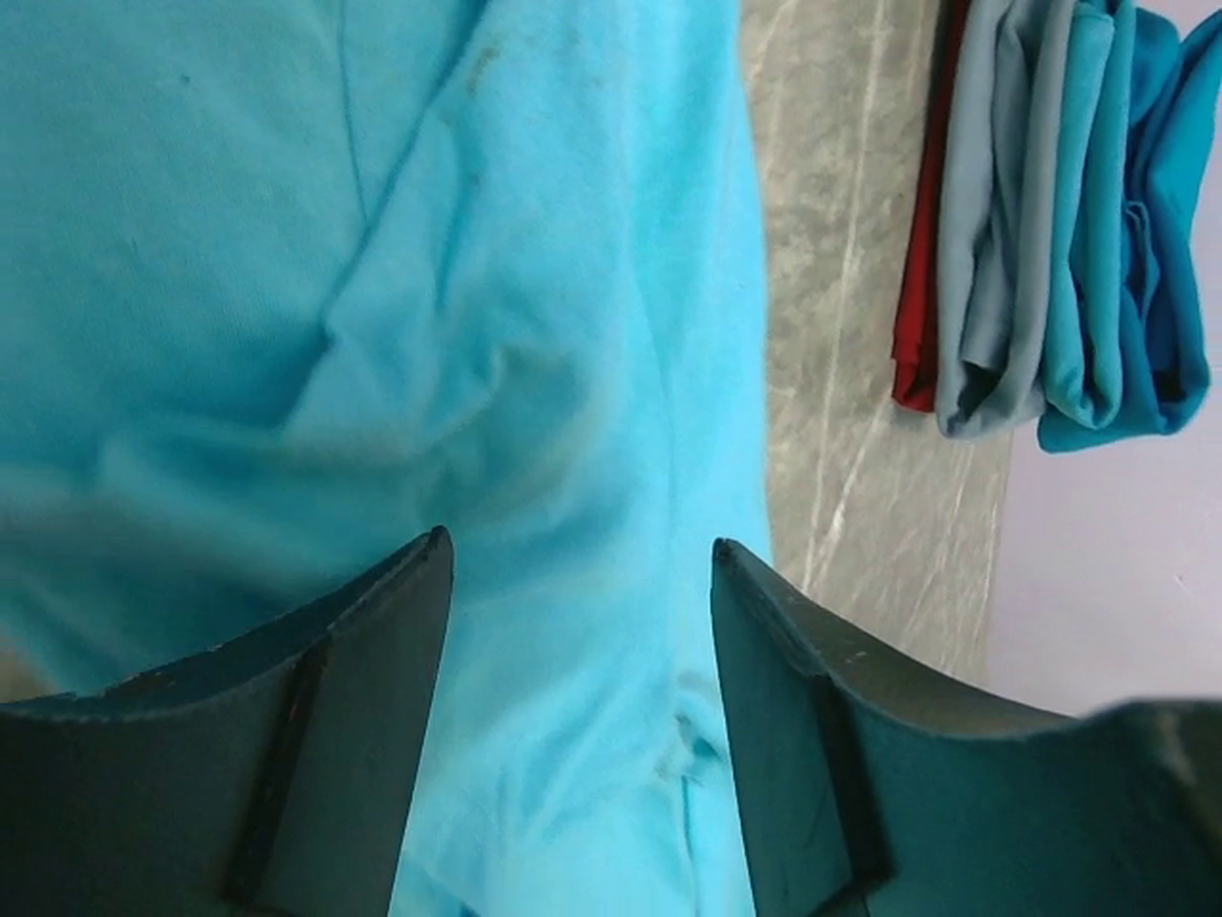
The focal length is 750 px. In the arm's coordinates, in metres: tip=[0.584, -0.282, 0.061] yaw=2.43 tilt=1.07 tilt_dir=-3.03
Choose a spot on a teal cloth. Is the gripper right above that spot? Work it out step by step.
Teal cloth: at (1079, 371)
Spot straight below the gripper: (491, 529)
Offset right in the image ≈ 0.296 m
Offset up in the image ≈ 0.028 m
Image right, in the arm's axes = (cos(yaw), sin(yaw)) = (cos(2.43), sin(2.43)) = (-0.757, 0.653)
Image up, in the arm's axes = (-sin(yaw), cos(yaw)) = (-0.653, -0.757)
Move = offset right × image right + offset up × image up = 0.296 × (-0.757, 0.653) + 0.028 × (-0.653, -0.757) = (-0.242, 0.172) m
New position = tip + move = (0.584, -0.282) + (-0.242, 0.172) = (0.342, -0.110) m
Distance to move = √((-0.242)² + 0.172²) = 0.297 m
Lined up (within 0.02 m)? 0.297 ≥ 0.02, so no
